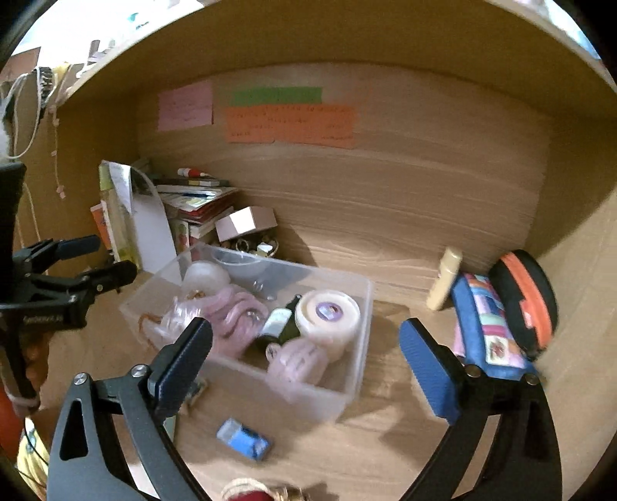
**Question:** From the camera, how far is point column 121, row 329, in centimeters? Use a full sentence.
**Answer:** Point column 121, row 329 has a depth from the camera of 26.4 cm.

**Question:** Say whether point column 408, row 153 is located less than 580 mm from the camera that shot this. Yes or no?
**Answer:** yes

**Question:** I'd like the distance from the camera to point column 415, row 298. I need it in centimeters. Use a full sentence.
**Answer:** The camera is separated from point column 415, row 298 by 35.8 cm.

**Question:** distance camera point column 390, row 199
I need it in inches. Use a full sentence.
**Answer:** Point column 390, row 199 has a depth from the camera of 12.8 in.

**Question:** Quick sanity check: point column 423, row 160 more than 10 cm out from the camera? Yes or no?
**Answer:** yes

